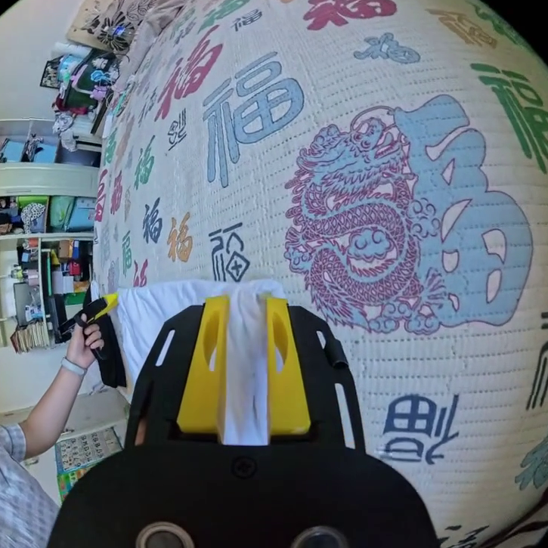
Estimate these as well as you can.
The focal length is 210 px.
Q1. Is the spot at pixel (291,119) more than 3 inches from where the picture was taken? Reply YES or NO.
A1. YES

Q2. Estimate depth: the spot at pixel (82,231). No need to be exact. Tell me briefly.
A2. Roughly 71 inches from the viewpoint.

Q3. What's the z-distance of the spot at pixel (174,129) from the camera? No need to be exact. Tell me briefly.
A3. I'd estimate 12 inches.

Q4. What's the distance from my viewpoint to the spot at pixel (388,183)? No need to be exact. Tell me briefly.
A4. About 5 inches from the camera.

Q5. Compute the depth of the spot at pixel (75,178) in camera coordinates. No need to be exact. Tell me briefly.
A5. 63 inches.

